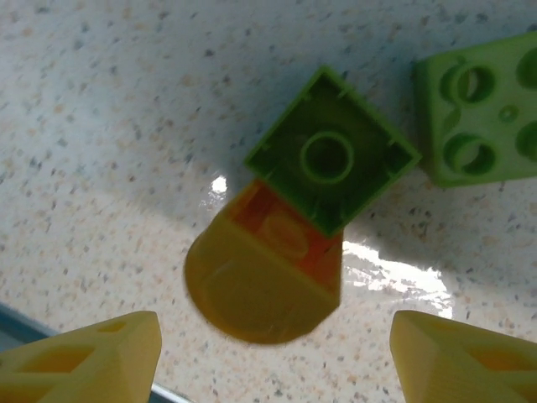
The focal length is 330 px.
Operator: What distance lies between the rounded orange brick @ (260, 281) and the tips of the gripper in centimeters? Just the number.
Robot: 3.0
